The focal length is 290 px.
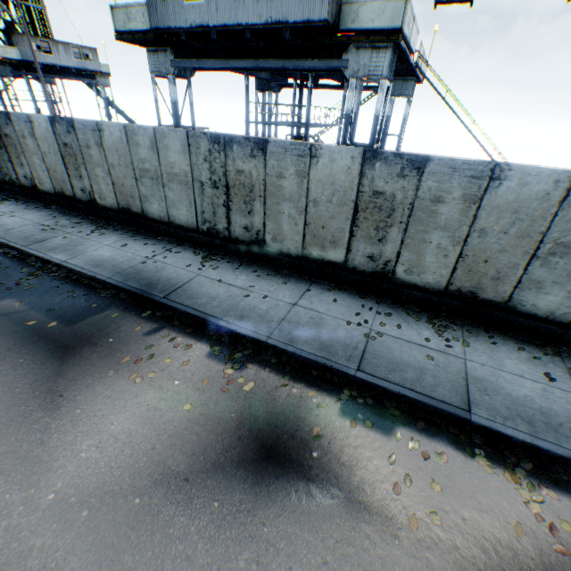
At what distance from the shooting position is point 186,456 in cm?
405

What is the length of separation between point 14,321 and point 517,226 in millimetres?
10688

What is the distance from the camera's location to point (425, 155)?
575cm

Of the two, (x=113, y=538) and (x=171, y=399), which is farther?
(x=171, y=399)

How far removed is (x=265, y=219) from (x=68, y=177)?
866 cm

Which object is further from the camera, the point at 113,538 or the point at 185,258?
the point at 185,258

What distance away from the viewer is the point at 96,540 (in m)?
3.23

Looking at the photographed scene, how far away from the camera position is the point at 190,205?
354 inches

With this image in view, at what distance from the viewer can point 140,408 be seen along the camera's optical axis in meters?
4.65

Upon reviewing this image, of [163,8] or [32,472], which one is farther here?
[163,8]

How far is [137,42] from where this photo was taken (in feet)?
37.1

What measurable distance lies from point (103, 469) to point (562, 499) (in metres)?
6.21

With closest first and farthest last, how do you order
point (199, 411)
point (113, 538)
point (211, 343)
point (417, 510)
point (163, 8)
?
1. point (113, 538)
2. point (417, 510)
3. point (199, 411)
4. point (211, 343)
5. point (163, 8)

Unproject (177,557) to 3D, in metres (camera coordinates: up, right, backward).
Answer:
(-2.99, -1.19, -3.15)

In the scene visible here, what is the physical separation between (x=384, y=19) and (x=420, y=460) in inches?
457

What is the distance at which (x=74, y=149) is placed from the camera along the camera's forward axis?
10125 millimetres

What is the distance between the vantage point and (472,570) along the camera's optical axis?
3.19 metres

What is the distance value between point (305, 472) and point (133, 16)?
15544mm

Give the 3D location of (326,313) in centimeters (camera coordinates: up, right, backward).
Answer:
(-67, 96, -678)

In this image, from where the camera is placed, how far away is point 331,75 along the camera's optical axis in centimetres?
1530

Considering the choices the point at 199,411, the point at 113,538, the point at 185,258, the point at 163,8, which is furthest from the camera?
the point at 163,8

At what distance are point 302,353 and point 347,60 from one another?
9828mm

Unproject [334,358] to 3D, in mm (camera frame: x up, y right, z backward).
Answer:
(-1416, 947, -5559)
